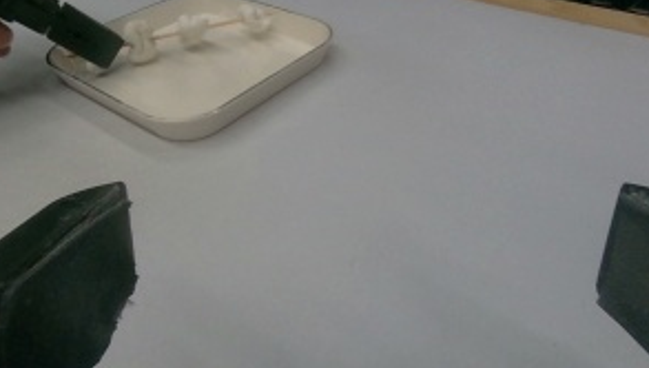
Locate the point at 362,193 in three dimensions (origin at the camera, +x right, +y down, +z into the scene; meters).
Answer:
(0.018, 0.005, 0.236)

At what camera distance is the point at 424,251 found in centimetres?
20.9

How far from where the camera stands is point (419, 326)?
0.182 m

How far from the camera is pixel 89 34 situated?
0.290m

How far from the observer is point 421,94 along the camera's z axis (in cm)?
30.2

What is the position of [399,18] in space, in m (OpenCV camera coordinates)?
(0.061, -0.133, 0.386)

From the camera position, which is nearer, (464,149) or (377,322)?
(377,322)

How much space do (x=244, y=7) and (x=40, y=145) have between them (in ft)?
0.604

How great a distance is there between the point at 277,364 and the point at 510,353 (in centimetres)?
8.4

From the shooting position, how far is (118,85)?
31.0 centimetres

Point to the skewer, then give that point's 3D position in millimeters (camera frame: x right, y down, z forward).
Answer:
(220,23), at (-82, -126, 373)

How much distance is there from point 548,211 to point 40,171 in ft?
0.838

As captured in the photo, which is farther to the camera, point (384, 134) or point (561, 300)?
point (384, 134)

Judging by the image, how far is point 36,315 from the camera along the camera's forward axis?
0.061 metres

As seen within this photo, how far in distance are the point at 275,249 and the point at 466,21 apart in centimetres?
26.9

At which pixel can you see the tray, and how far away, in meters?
[211, 94], 0.300 meters

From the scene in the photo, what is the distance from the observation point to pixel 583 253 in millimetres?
208

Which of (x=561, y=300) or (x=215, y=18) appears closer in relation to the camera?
(x=561, y=300)

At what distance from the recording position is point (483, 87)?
1.007ft
